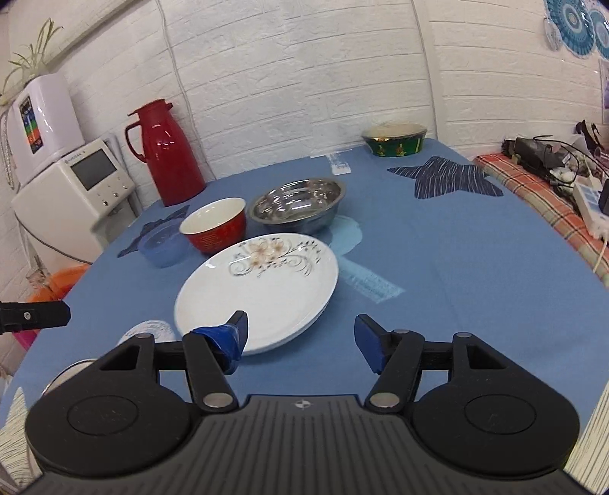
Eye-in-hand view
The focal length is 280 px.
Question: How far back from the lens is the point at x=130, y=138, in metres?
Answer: 0.722 metres.

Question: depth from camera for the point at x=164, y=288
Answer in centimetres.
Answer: 37.8 centimetres.

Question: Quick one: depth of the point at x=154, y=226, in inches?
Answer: 24.2 inches.

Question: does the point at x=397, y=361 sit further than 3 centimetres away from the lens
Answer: Yes.

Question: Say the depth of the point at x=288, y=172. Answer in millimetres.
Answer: 684 millimetres.

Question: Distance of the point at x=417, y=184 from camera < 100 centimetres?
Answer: Yes.

